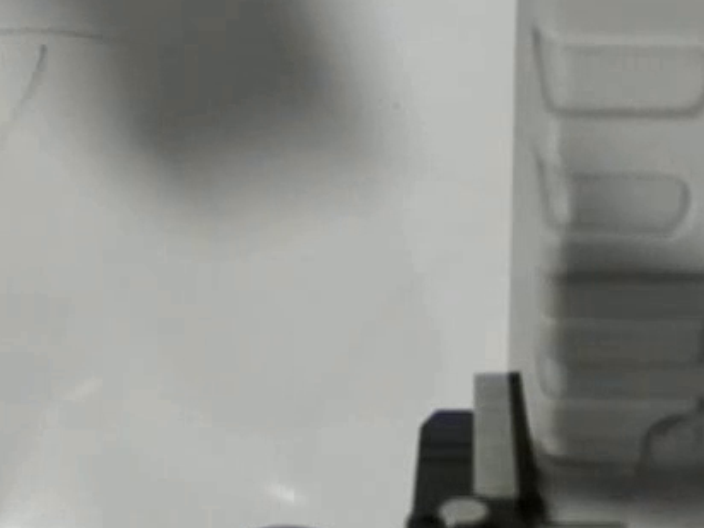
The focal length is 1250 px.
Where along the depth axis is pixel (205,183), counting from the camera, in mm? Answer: 333
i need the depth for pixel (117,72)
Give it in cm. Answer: 32.5
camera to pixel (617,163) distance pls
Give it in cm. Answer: 12.6
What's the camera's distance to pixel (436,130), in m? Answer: 0.353
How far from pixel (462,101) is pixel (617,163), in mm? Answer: 233
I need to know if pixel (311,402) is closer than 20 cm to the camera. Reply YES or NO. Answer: NO
